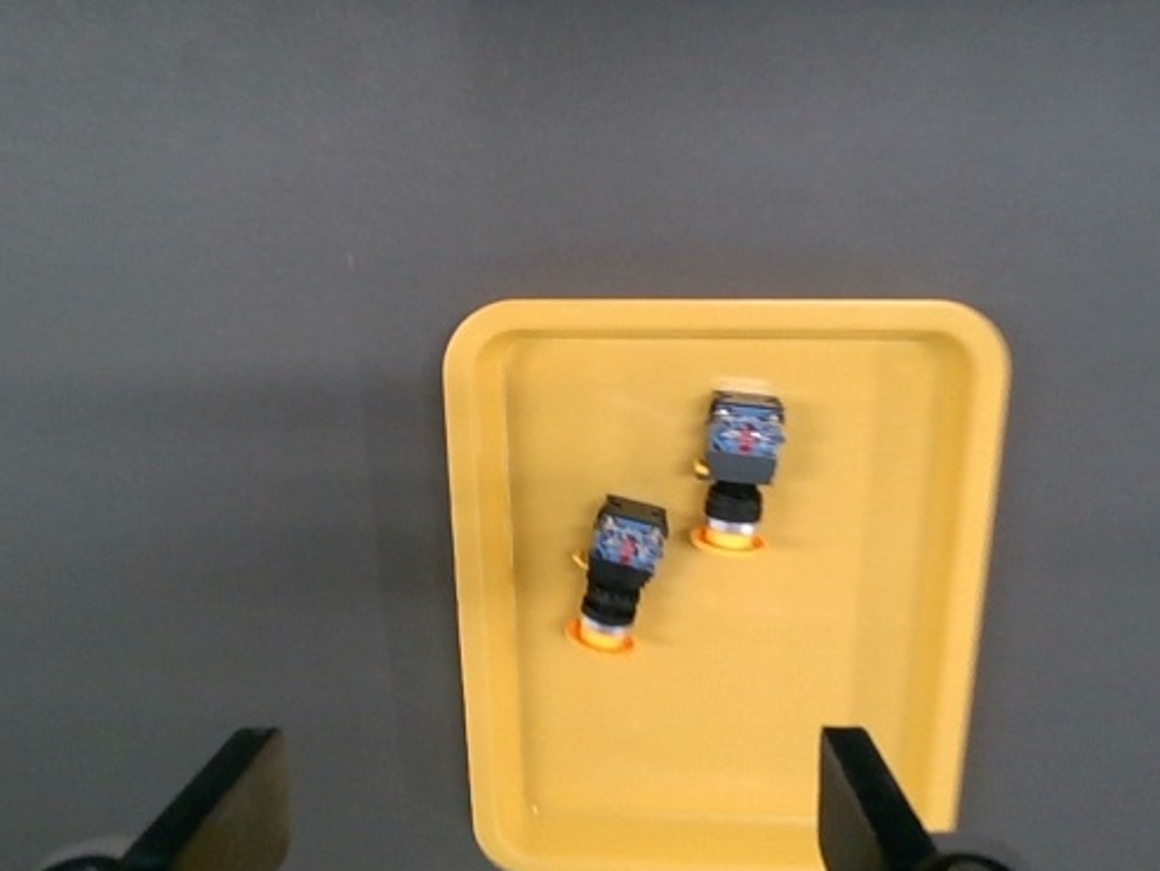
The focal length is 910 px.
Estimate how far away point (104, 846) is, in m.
0.570
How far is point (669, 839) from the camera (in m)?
0.528
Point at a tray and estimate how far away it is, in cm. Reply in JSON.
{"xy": [660, 763], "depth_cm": 52.4}
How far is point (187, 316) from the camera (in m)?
0.468
